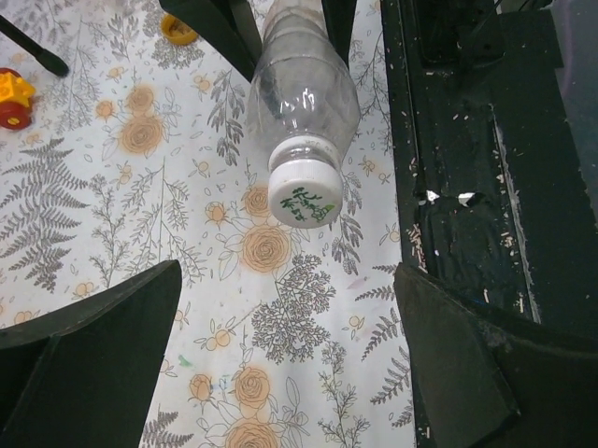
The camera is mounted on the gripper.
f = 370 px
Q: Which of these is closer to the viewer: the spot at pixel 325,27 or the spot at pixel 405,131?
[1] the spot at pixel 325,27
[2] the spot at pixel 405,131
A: [1]
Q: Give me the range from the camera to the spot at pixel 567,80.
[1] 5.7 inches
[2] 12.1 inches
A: [2]
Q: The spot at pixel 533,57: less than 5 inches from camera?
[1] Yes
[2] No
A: [2]
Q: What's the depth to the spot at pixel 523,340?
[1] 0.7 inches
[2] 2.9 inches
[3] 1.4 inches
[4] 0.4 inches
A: [2]
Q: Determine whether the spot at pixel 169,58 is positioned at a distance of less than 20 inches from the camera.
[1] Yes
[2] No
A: [1]
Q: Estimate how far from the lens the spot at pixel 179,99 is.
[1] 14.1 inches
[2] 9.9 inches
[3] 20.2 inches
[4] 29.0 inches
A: [1]
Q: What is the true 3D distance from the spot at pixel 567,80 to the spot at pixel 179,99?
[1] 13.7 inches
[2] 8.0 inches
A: [1]
